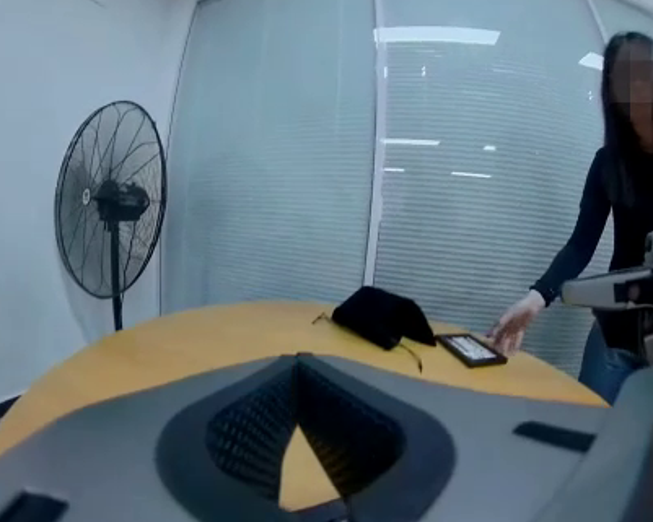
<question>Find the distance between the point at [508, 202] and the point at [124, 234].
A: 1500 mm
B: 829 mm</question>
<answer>A</answer>
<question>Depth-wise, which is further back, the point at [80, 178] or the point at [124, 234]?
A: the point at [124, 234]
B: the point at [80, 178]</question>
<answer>A</answer>
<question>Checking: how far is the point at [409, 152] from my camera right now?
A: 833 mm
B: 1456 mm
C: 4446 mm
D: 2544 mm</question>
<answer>A</answer>
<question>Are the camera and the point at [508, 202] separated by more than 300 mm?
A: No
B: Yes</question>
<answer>B</answer>
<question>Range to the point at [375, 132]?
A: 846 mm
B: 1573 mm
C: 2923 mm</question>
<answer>A</answer>
